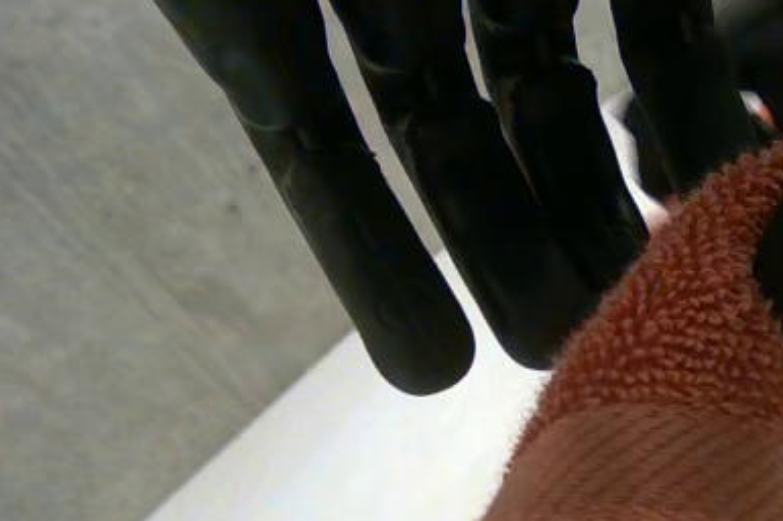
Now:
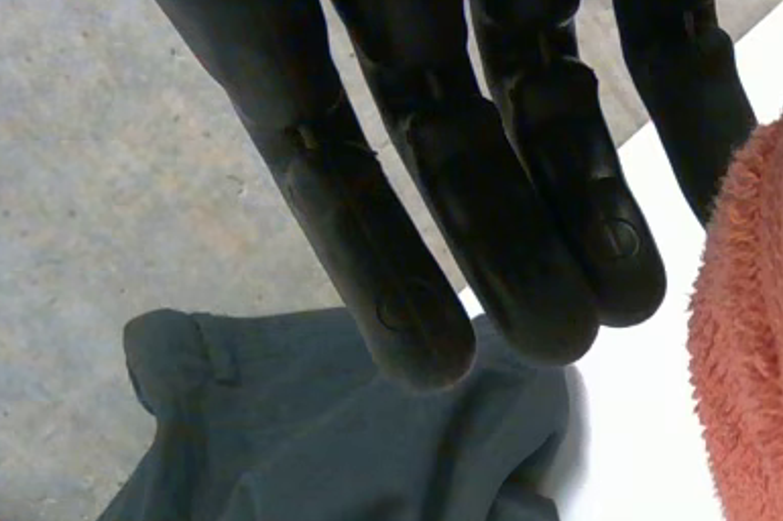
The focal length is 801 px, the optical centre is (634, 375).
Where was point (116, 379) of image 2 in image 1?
out of view
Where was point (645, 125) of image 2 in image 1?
[261, 414]
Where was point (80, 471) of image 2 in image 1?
out of view
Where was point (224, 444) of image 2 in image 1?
out of view
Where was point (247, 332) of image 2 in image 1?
out of view
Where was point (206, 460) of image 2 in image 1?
out of view
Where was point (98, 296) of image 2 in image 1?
out of view
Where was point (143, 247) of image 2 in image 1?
out of view
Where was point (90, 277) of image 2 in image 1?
out of view
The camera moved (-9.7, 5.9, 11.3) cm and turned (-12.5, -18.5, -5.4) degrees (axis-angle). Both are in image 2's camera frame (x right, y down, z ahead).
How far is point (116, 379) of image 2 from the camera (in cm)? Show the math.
Same point in image 1: out of view, so can't triangulate
Estimated depth: about 57.3 cm
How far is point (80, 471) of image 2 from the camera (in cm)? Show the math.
Same point in image 1: out of view, so can't triangulate
Estimated depth: about 58.3 cm
